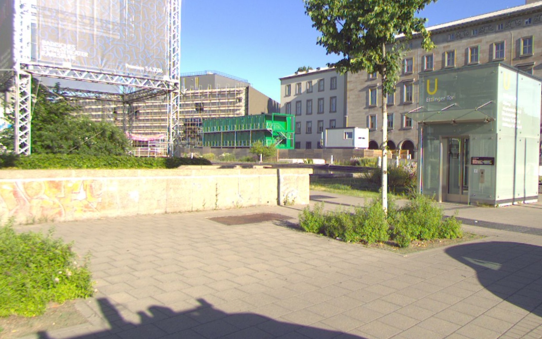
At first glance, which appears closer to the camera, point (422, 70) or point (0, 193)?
point (0, 193)

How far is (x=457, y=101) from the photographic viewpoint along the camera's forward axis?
44.9 feet

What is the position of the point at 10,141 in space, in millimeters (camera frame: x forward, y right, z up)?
(15827, -8846, 921)

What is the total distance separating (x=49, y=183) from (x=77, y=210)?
0.67m

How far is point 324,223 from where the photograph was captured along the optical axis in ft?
26.1

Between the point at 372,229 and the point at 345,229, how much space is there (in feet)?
1.57

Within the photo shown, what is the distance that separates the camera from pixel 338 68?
28.0 feet

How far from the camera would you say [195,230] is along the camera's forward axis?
772cm

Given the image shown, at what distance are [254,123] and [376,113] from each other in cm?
2161

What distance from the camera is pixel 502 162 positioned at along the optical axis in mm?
12780

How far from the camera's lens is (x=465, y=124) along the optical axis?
1359 cm

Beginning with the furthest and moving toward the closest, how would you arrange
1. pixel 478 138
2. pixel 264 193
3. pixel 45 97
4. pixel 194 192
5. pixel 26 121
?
1. pixel 45 97
2. pixel 26 121
3. pixel 478 138
4. pixel 264 193
5. pixel 194 192

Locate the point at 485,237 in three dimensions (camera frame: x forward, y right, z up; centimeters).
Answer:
(773, 390, -118)

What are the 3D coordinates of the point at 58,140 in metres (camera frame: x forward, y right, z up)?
(14.89, -6.84, 0.91)

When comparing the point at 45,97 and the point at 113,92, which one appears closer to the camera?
the point at 45,97

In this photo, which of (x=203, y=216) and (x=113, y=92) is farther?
(x=113, y=92)

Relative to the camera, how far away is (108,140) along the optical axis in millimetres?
16132

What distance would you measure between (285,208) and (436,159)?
6.57 meters

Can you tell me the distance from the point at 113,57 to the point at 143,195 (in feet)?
25.9

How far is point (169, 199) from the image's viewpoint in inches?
383

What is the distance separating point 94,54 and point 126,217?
8.22m

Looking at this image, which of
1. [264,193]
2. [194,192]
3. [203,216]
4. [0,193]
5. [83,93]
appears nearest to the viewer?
[0,193]

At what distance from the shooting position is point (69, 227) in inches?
300
